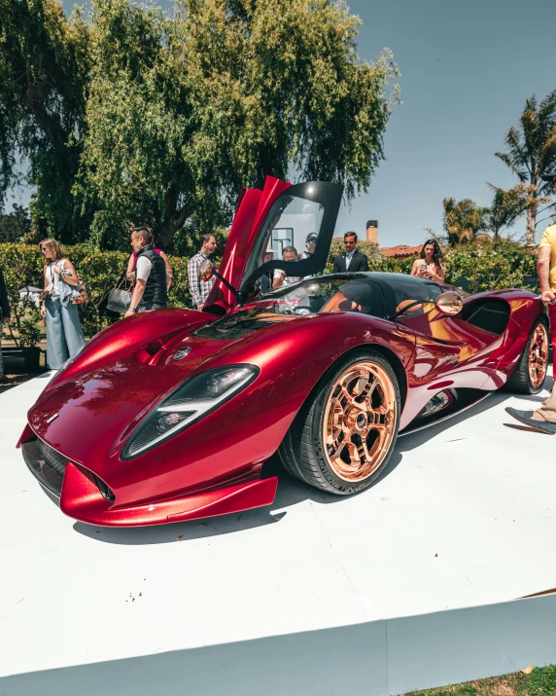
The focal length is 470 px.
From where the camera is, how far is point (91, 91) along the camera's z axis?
38.3 ft

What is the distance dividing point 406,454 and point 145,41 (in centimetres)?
1293

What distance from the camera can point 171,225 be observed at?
14102 mm

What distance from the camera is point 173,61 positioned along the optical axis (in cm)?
1170

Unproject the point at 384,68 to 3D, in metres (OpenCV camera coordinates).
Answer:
(2.92, -7.66, 12.81)

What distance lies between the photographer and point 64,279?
4.98m

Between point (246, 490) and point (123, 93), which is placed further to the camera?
point (123, 93)

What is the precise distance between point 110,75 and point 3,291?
9162mm

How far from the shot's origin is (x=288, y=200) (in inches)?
123

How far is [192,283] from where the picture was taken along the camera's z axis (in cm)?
536

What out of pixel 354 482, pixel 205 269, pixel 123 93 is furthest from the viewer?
pixel 123 93

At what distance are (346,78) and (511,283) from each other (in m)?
8.04

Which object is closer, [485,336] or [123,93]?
[485,336]

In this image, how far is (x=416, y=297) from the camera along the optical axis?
286 centimetres

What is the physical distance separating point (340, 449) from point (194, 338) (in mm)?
983

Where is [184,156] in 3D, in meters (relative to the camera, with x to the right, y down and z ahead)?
(-2.31, -4.72, 11.51)

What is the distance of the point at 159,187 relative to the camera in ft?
37.7

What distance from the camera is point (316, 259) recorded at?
3.02m

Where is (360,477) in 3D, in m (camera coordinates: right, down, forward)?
(0.39, 0.61, 2.19)

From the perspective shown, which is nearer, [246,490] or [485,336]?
[246,490]

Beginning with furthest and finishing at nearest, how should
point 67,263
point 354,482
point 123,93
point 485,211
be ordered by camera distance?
1. point 485,211
2. point 123,93
3. point 67,263
4. point 354,482

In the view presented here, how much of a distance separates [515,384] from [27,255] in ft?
23.4

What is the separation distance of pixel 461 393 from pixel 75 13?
1426cm
